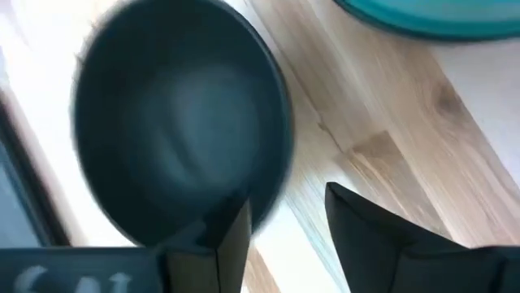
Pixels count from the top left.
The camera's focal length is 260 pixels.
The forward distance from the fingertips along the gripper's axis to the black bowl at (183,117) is 10.0cm.
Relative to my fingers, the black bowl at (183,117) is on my left.
